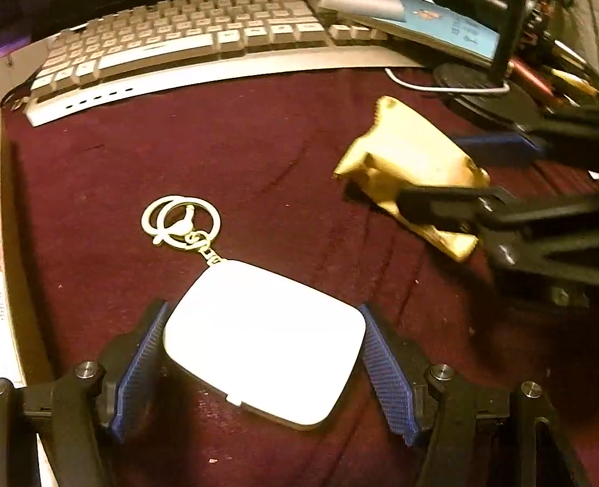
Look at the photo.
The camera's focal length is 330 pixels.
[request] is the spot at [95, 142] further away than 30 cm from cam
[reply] Nope
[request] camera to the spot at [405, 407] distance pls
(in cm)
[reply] Its depth is about 7.1 cm.
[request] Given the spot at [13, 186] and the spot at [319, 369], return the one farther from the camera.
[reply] Probably the spot at [13, 186].
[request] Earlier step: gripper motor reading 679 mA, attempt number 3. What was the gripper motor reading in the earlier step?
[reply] 679 mA
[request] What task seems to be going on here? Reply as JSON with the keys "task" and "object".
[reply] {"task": "grasping an object with a gripper", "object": "white rounded case with a key ring"}
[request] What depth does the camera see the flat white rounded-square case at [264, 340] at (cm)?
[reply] Depth: 9.9 cm.
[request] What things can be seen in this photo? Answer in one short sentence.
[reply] There is a white rounded object with a key ring, a crumpled yellow packet, a keyboard, a dark round stand base and black gripper arms on a dark red cloth.
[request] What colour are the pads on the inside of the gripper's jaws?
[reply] Blue
